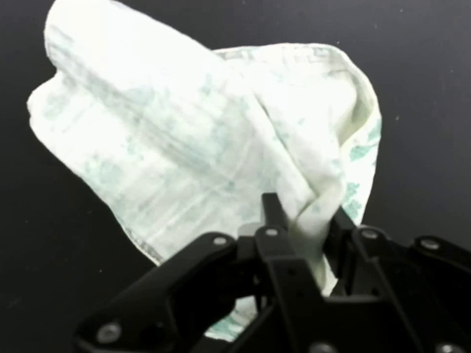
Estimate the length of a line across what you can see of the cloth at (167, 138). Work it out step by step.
Physical size ≈ 18.0 cm
Edges: (29, 110), (372, 181)
Size in pixels = sqrt((372 - 29)^2 + (181 - 110)^2) = 350 px
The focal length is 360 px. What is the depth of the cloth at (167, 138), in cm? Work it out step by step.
Depth = focal length * physical size / size in pixels = 360 * 18.0 / 350 = 18.5 cm
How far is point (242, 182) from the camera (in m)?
0.176
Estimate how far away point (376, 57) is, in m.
0.202
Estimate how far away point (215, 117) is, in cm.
16.7
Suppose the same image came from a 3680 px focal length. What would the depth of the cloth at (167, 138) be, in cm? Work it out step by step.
Depth = focal length * physical size / size in pixels = 3680 * 18.0 / 350 = 189.3 cm
